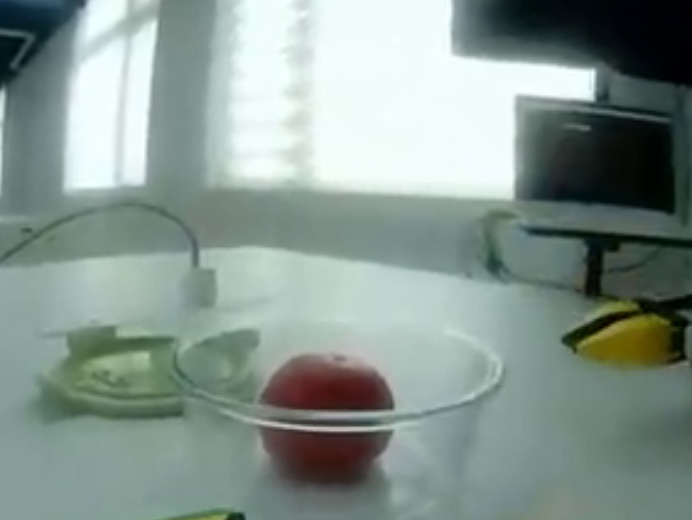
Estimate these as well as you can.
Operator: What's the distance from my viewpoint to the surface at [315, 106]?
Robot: Looks like 1952 millimetres.
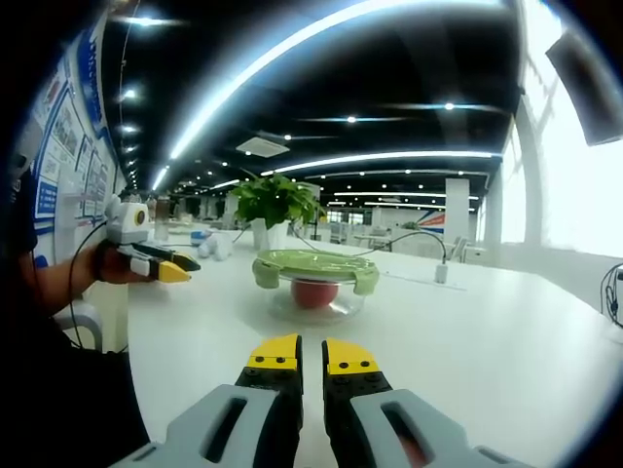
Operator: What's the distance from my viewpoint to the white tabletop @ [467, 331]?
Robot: Looks like 208 millimetres.
